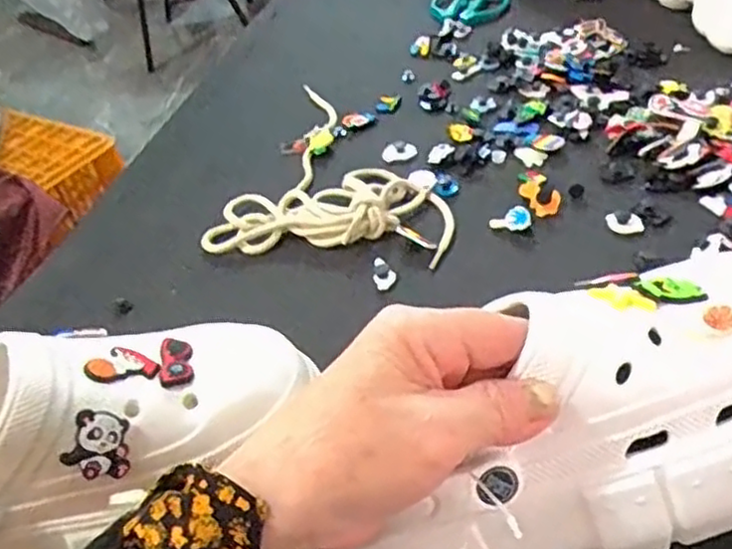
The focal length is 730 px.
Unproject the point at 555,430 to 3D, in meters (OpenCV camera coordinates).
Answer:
(0.071, 0.058, 0.269)

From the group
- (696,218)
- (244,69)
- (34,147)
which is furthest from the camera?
(34,147)

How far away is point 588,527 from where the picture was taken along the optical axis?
283 mm

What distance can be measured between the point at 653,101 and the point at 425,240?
0.862 feet

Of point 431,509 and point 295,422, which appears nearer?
point 295,422

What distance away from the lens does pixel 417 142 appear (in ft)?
2.085

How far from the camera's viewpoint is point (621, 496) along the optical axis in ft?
0.902

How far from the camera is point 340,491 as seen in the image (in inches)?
8.84

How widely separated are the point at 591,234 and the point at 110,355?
0.342 meters

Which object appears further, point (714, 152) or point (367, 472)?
point (714, 152)

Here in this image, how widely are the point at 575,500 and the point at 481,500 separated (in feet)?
0.121

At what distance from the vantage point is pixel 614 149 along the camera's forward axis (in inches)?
23.15

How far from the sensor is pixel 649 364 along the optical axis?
26.6 cm

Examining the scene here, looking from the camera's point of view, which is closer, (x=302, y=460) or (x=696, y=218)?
(x=302, y=460)

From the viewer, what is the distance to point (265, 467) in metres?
0.234

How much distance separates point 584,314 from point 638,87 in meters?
0.463

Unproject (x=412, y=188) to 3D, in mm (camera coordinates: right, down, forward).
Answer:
(37, -69, 582)

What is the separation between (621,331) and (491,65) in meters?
0.515

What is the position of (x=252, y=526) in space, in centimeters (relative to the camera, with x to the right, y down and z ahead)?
(-3.5, 7.8, 22.7)

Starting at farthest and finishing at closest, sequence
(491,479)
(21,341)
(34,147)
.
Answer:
(34,147)
(21,341)
(491,479)

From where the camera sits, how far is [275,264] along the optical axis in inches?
21.39

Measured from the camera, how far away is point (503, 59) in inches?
28.85

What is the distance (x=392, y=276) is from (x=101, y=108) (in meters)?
1.974
